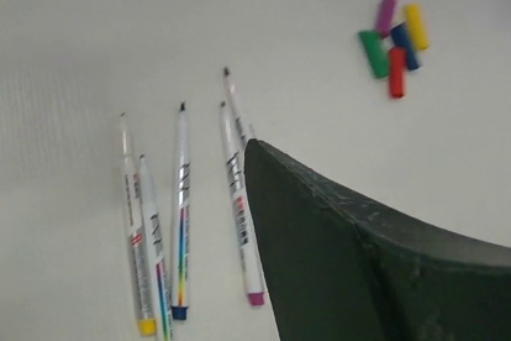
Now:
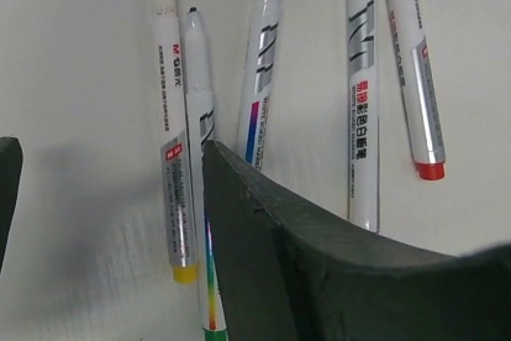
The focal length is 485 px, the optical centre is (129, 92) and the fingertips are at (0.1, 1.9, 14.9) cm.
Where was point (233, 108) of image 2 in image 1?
[168, 213]
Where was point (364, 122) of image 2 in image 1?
[244, 221]
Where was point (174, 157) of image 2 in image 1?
[137, 242]
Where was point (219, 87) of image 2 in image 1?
[159, 201]
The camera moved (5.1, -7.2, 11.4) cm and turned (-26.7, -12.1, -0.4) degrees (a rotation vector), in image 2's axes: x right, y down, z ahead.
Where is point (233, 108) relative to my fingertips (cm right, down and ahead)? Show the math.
Same point in image 1: (168, 213)
Lens distortion: small
With the camera's turn undone = (168, 213) rotated by (26.7, 12.1, 0.4) degrees = (276, -17)
Shift in y = -17 - 108 = -125 px
Pixels from centre = -17 - 92 = -109 px
Depth = (focal length * move down - pixels from centre * move ahead) / shift = (485 * (-7.2) - (-109) * 11.4) / (-125) = (-3492 - (-1242.6)) / (-125) = -2249.4 / (-125) = 18.0 cm
Right of the camera = (x - centre x) * depth / focal length = (233 - 129) * 18.0 / 485 = 3.9 cm
Down from the camera = (y - centre y) * depth / focal length = (108 - 92) * 18.0 / 485 = 0.6 cm
From the fingertips = (right, down, depth) - fingertips = (3.9, 0.6, 18.0) - (0.1, 1.9, 14.9) = (3.8, -1.3, 3.1) cm
Between the fingers? no
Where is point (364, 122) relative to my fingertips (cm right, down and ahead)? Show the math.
Same point in image 1: (244, 221)
Lens distortion: small
With the camera's turn undone = (244, 221) rotated by (26.7, 12.1, 0.4) degrees = (359, -8)
Shift in y = -8 - 122 = -130 px
Pixels from centre = -8 - 92 = -100 px
Depth = (focal length * move down - pixels from centre * move ahead) / shift = (485 * (-7.2) - (-100) * 11.4) / (-130) = (-3492 - (-1140)) / (-130) = -2352 / (-130) = 18.1 cm
Right of the camera: about 8.9 cm
Down from the camera: about 1.2 cm
From the fingertips = (right, down, depth) - fingertips = (8.9, 1.2, 18.1) - (0.1, 1.9, 14.9) = (8.8, -0.7, 3.2) cm
Between the fingers? no
